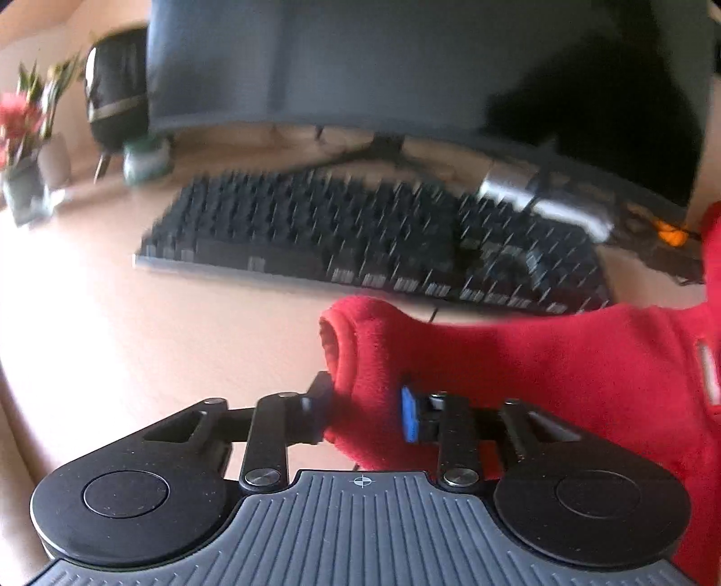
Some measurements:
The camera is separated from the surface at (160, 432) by 0.075 m.
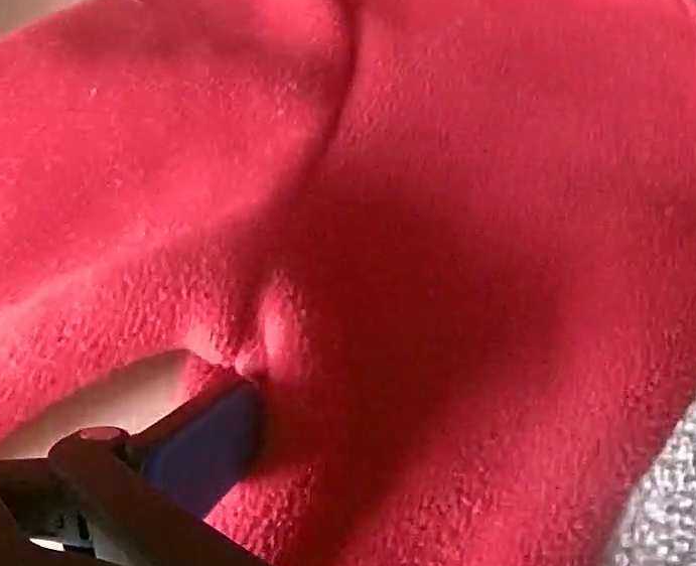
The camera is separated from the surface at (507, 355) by 0.163 m.
